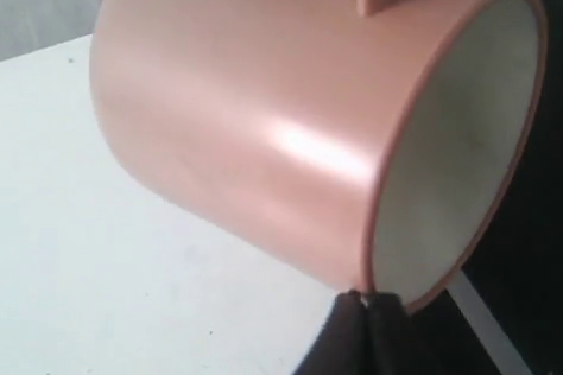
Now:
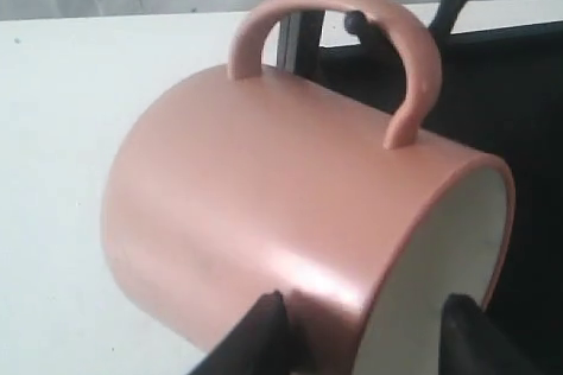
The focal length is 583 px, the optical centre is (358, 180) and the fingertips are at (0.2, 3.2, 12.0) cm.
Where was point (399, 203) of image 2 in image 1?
[393, 76]
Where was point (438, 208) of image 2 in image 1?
[447, 61]
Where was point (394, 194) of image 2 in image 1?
[387, 61]
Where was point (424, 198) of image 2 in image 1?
[425, 59]
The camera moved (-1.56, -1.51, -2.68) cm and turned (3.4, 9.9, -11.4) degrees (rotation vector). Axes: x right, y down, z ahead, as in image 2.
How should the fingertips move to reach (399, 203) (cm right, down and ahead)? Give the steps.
In image 1: (393, 76)
Lens distortion: small
Corrected for the turn = (393, 76) rotated by (-3.4, -9.9, 11.4) degrees = (309, 110)
Parallax in y = 110 − 203 = -93 px
Pixels from centre = 110 − 180 = -70 px
Depth = (focal length × move down − pixels from centre × move ahead) / parallax = (583 × (-1.51) − (-70) × (-2.68)) / (-93) = (-880.33 − 187.6) / (-93) = -1067.93 / (-93) = 11.5 cm
Right of the camera = (x − centre x) × depth / focal length = (399 − 358) × 11.5 / 583 = 0.8 cm
Down from the camera = (y − centre y) × depth / focal length = (203 − 180) × 11.5 / 583 = 0.5 cm
From the fingertips = (right, down, depth) − fingertips = (0.8, 0.5, 11.5) − (0.2, 3.2, 12.0) = (0.6, -2.7, -0.5) cm
Would closing now pinch that exact spot? no
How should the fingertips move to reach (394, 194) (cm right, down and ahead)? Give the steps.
In image 1: (387, 61)
Lens distortion: small
Corrected for the turn = (387, 61) rotated by (-3.4, -9.9, 11.4) degrees = (306, 94)
Parallax in y = 94 − 194 = -100 px
Pixels from centre = 94 − 180 = -86 px
Depth = (focal length × move down − pixels from centre × move ahead) / parallax = (583 × (-1.51) − (-86) × (-2.68)) / (-100) = (-880.33 − 230.48) / (-100) = -1110.81 / (-100) = 11.1 cm
Right of the camera = (x − centre x) × depth / focal length = (394 − 358) × 11.1 / 583 = 0.7 cm
Down from the camera = (y − centre y) × depth / focal length = (194 − 180) × 11.1 / 583 = 0.3 cm
From the fingertips = (right, down, depth) − fingertips = (0.7, 0.3, 11.1) − (0.2, 3.2, 12.0) = (0.5, -2.9, -0.9) cm
Would closing now pinch that exact spot? no
